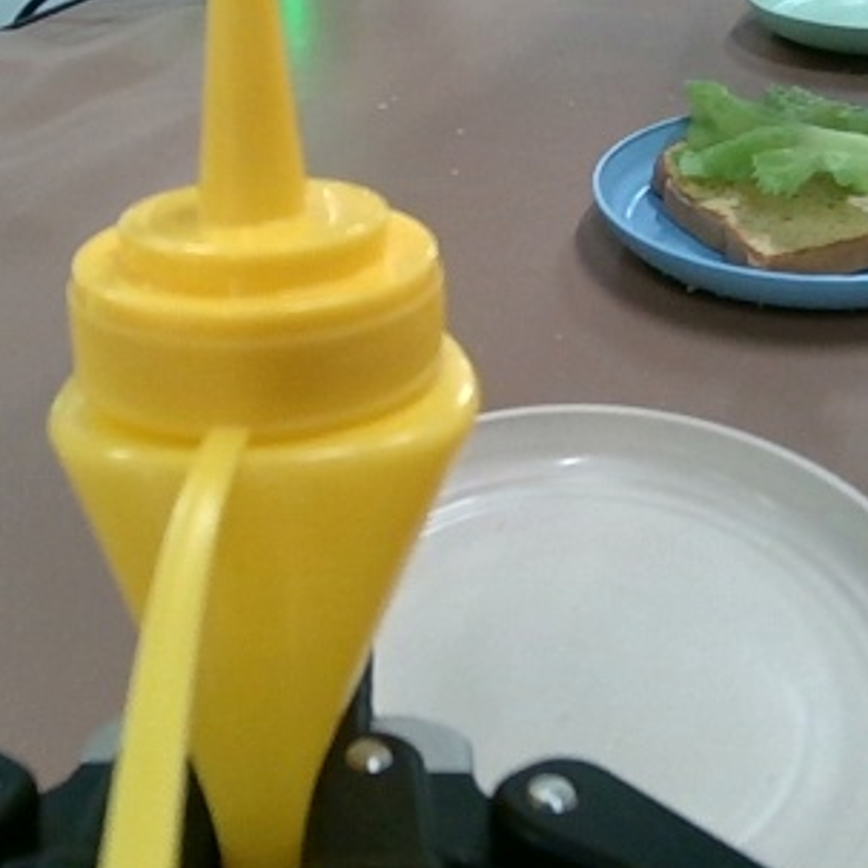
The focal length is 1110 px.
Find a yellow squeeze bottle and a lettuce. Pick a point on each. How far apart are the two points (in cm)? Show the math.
Yellow squeeze bottle: pixel (259, 310), depth ≈ 9.9 cm
Lettuce: pixel (766, 144), depth ≈ 51.0 cm
Gap in the image plane ≈ 20.0 cm
Depth gap = 51.0 - 9.9 = 41.1 cm
Distance = √(gap in the image plane² + depth gap²) = √(20.0² + 41.1²) = 45.7 cm
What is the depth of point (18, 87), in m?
0.854
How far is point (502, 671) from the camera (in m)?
0.313
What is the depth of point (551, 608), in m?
0.332
